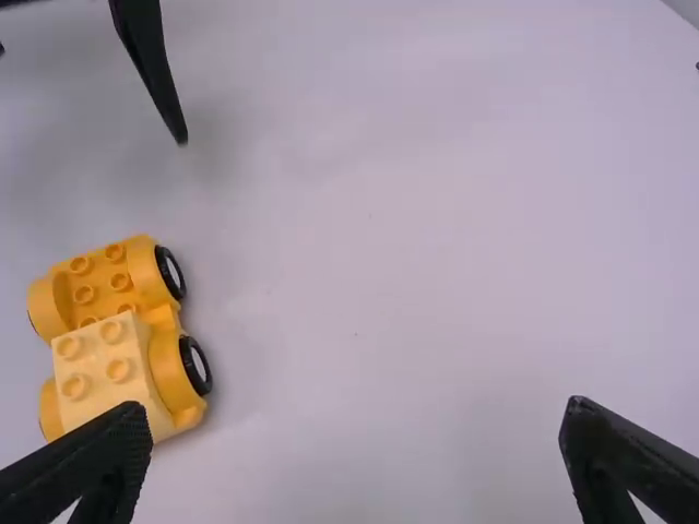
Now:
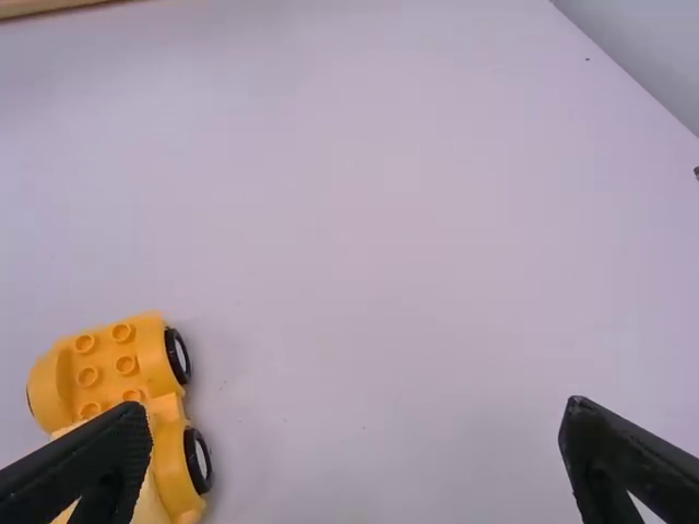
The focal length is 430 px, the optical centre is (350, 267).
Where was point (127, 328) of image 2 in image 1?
[119, 248]
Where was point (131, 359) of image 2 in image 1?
[124, 276]
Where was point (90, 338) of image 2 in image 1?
[84, 260]
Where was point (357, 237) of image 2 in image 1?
[344, 159]
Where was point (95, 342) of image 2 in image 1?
[89, 263]
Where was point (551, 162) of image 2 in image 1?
[540, 75]
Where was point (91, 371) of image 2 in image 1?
[87, 289]
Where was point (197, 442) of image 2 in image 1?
[193, 349]
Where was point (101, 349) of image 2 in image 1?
[95, 270]
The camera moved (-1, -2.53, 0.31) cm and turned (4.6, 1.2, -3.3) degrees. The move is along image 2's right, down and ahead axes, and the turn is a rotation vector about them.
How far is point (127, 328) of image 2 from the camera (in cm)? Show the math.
Match in image 1: (119, 248)
Lens distortion: small
With the camera's turn undone = (119, 248) rotated by (-4.6, -1.2, 3.3) degrees = (108, 269)
Disparity in y = 269 - 328 = -59 px
Pixels from centre = 269 - 267 = 2 px
Depth = (focal length × move down - pixels from centre × move ahead) / disparity = (430 × (-2.53) - 2 × 0.31) / (-59) = (-1087.9 - 0.62) / (-59) = -1088.52 / (-59) = 18.4 cm
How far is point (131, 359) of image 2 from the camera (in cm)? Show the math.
Match in image 1: (124, 276)
Lens distortion: small
With the camera's turn undone = (124, 276) rotated by (-4.6, -1.2, 3.3) degrees = (110, 297)
Disparity in y = 297 - 359 = -62 px
Pixels from centre = 297 - 267 = 30 px
Depth = (focal length × move down - pixels from centre × move ahead) / disparity = (430 × (-2.53) - 30 × 0.31) / (-62) = (-1087.9 - 9.3) / (-62) = -1097.2 / (-62) = 17.7 cm
